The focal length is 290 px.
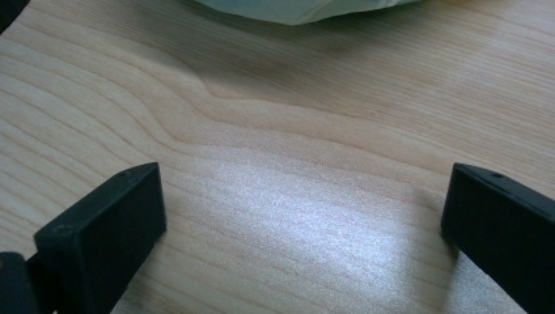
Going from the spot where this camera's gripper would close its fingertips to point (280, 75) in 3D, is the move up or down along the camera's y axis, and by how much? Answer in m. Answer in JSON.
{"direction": "up", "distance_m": 0.043}

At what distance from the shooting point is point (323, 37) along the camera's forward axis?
0.452 feet

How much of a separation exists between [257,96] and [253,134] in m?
0.019

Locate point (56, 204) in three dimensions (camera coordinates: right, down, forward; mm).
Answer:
(-81, 18, 103)

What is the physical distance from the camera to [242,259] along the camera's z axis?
9.5cm

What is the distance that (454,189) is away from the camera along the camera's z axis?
0.080 metres

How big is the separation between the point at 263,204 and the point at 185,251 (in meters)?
0.031

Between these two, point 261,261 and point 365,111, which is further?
point 365,111

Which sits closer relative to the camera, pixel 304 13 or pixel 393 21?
pixel 304 13

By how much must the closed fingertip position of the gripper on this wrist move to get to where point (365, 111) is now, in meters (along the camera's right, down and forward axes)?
(0.029, -0.025, 0.007)

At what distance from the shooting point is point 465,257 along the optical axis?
9.5cm

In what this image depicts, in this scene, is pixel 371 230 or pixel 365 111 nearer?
pixel 371 230

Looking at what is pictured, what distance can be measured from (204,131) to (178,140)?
0.036 ft

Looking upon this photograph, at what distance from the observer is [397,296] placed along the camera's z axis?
0.090 meters

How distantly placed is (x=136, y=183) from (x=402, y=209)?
87 millimetres

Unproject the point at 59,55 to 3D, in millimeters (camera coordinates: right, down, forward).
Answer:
(-104, -48, 134)

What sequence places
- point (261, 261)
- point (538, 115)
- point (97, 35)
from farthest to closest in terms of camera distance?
point (97, 35) > point (538, 115) > point (261, 261)

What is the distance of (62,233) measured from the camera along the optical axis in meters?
0.054

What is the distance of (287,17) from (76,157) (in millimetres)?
101

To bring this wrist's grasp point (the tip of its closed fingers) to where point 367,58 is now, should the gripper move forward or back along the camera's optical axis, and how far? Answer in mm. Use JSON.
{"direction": "forward", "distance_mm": 20}

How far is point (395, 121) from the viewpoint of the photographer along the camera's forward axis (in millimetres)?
118

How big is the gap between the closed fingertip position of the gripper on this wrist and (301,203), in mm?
14

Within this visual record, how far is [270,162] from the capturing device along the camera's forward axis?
110mm

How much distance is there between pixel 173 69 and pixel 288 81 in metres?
0.053

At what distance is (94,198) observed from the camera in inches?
2.59

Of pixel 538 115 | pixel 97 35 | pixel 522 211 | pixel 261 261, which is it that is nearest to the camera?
pixel 522 211

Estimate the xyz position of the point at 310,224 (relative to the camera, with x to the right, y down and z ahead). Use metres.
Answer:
(0.012, 0.024, 0.100)
